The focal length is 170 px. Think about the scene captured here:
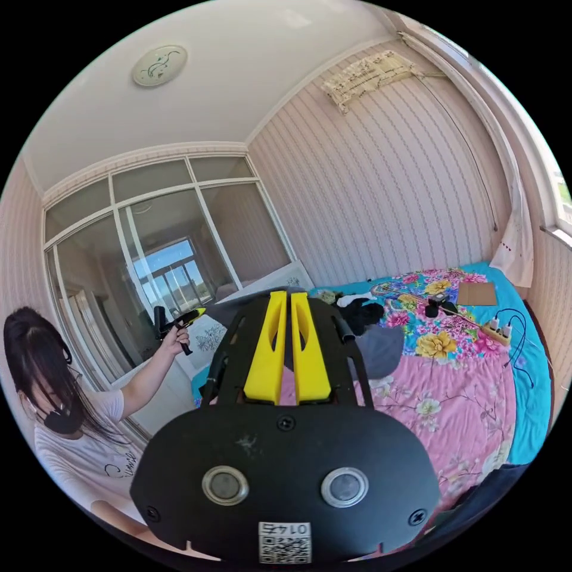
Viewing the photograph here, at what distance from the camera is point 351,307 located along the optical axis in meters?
1.183

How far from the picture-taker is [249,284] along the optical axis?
167.3cm

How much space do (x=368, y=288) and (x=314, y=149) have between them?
1436 millimetres

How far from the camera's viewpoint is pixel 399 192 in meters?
1.032

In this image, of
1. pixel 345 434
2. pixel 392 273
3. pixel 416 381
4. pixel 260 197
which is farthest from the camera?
pixel 260 197

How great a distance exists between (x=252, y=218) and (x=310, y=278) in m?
1.024

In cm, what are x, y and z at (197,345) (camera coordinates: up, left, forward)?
(-44.1, 74.7, 123.2)

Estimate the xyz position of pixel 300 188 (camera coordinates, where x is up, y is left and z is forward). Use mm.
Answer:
(1103, -142, 1579)

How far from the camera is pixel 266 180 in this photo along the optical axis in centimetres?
176.9

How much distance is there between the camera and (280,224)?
197.6 centimetres

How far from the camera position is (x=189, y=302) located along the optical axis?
4.517ft

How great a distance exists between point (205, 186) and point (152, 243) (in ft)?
2.610

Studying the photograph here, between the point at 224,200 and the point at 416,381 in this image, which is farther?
the point at 224,200

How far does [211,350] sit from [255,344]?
1432 millimetres

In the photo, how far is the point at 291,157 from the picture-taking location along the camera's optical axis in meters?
1.439

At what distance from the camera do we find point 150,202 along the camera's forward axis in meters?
1.085

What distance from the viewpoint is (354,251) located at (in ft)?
5.157

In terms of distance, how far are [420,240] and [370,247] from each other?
48.3 centimetres

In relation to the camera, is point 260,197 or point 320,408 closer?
point 320,408

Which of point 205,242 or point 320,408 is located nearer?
point 320,408

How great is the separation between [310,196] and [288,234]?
0.561 meters

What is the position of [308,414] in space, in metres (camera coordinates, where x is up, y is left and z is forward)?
(-0.040, -0.007, 0.046)

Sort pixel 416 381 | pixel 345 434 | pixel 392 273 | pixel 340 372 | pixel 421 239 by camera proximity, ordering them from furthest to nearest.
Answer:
1. pixel 392 273
2. pixel 421 239
3. pixel 416 381
4. pixel 340 372
5. pixel 345 434
